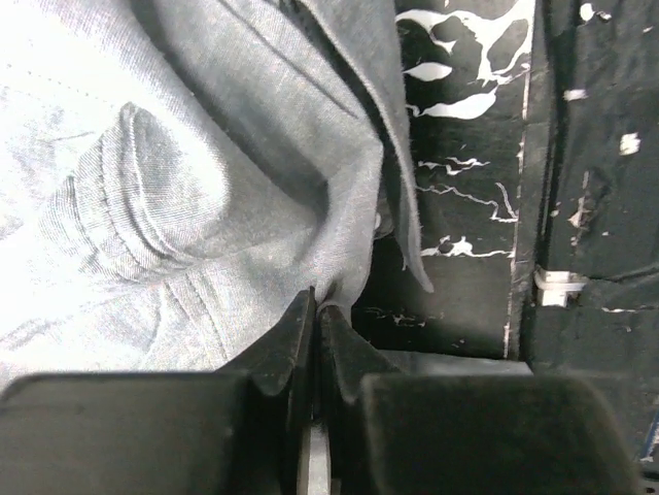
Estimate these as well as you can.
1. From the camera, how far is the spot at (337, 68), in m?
0.112 metres.
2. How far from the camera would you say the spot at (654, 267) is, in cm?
17.0 centimetres.
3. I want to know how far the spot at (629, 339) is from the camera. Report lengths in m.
0.191 metres.
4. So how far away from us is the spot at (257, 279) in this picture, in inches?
5.6 inches.
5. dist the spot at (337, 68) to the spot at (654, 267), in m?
0.160 metres.
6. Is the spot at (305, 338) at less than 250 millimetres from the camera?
Yep.
